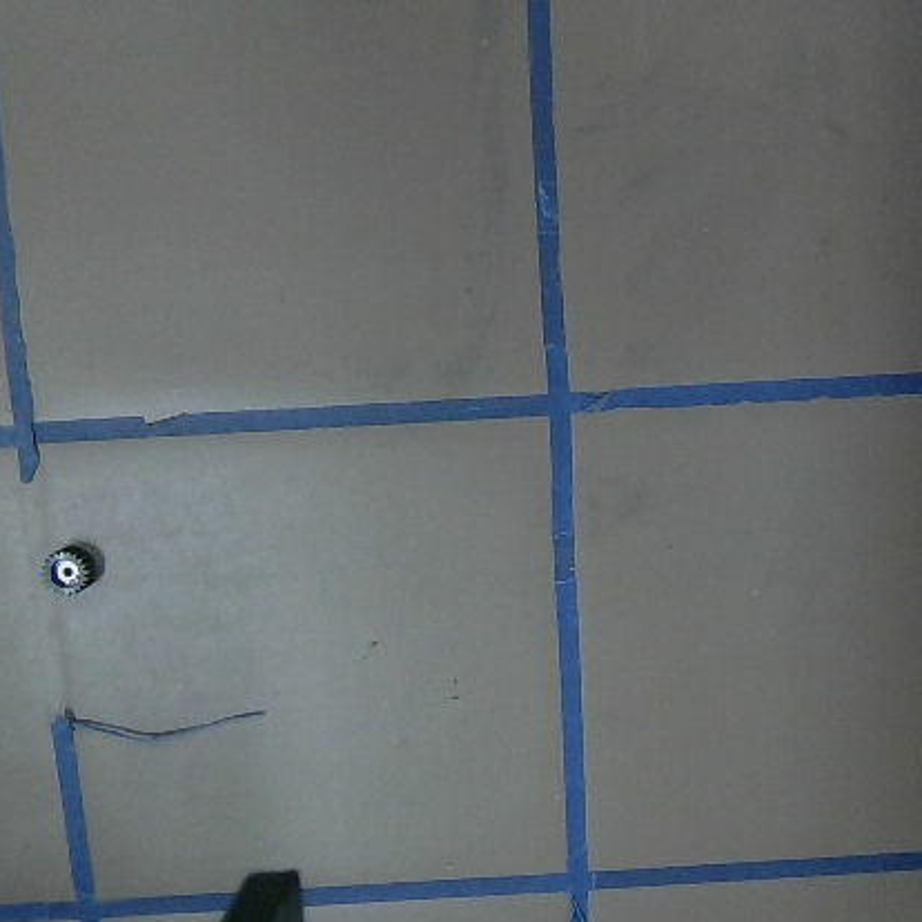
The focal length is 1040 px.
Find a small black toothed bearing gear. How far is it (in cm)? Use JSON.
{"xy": [76, 562], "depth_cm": 48.4}
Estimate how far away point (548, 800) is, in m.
0.515
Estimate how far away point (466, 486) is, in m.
0.487
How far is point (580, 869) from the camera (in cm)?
52.1
